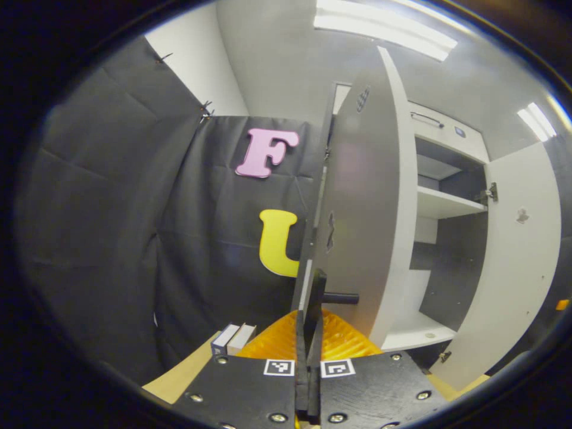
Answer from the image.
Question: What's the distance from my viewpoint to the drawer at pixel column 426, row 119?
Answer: Around 349 mm

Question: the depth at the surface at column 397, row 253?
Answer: Around 101 mm

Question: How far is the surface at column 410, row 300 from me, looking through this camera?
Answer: Around 547 mm

